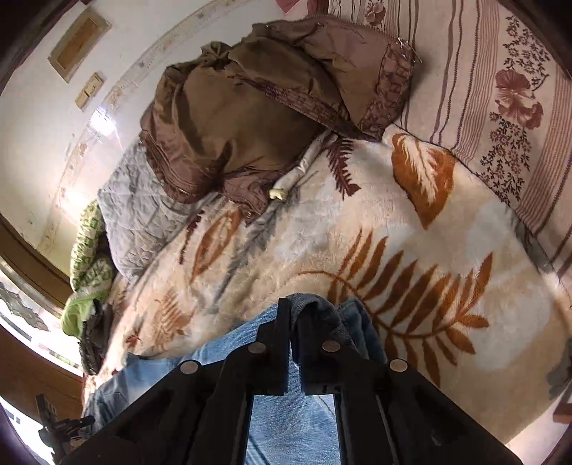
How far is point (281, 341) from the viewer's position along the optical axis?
3.28 inches

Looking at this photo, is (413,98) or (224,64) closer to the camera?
(413,98)

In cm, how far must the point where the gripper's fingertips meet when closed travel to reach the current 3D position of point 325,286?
8.9

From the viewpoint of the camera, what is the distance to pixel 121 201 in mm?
504

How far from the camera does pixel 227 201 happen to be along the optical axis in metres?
0.471

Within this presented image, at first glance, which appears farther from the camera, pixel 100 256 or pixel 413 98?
pixel 100 256

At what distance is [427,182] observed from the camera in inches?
7.87

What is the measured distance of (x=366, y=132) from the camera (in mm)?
299

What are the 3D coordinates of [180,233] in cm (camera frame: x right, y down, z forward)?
(-27.4, -2.9, 50.4)

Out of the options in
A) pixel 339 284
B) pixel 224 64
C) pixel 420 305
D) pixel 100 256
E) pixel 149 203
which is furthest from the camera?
pixel 100 256

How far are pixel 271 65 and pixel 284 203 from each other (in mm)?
222

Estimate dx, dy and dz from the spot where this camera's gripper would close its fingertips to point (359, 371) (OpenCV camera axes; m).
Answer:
(0.023, 0.007, -0.064)

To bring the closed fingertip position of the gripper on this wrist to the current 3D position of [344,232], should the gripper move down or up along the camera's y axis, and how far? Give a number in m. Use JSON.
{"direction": "up", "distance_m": 0.051}

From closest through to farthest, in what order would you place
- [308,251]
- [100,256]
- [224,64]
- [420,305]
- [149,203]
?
[420,305], [308,251], [224,64], [149,203], [100,256]

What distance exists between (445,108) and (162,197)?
21.43 inches

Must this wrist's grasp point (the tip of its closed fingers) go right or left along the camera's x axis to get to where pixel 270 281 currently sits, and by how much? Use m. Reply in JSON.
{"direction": "left", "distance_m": 0.024}

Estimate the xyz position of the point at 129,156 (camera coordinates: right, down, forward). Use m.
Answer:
(-0.486, -0.270, 0.497)

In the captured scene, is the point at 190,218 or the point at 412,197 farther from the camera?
the point at 190,218

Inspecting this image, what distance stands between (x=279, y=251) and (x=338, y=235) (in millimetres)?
82

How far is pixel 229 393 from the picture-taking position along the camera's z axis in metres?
0.054

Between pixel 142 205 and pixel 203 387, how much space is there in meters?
0.539

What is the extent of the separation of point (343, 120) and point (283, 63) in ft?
0.432

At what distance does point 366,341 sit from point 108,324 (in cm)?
76.4

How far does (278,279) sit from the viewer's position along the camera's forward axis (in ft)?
0.832

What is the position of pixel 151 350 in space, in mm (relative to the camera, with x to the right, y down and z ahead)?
(-249, 189, 307)

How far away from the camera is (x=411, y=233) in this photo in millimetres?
166

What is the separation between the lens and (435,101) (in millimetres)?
172
